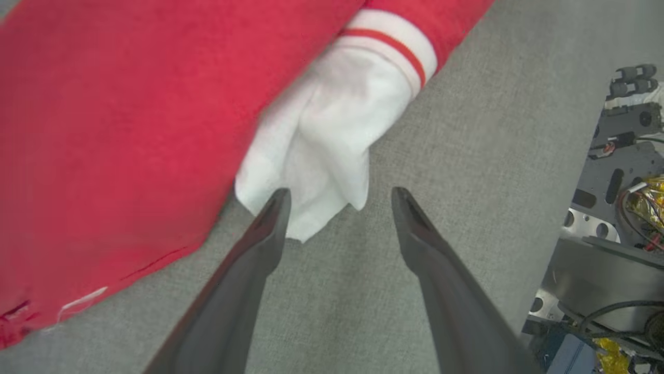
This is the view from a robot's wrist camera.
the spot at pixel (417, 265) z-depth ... 3 inches
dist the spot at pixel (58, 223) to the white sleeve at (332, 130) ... 5 inches
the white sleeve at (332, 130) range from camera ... 4 inches
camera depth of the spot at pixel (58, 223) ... 4 inches
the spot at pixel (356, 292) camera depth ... 6 inches
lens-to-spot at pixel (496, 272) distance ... 6 inches
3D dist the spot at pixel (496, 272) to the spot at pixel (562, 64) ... 6 inches
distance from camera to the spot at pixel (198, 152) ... 4 inches
